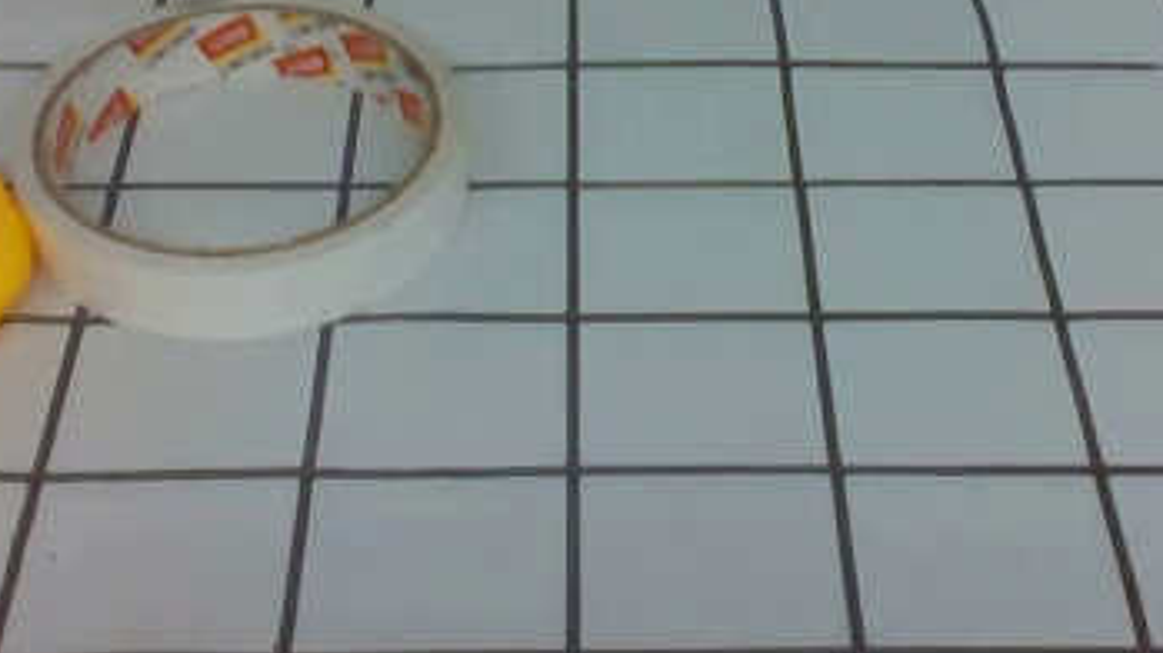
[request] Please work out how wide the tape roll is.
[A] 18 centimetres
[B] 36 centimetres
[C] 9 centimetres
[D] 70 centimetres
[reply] [C] 9 centimetres
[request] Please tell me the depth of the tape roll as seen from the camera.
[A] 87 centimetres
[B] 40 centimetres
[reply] [B] 40 centimetres
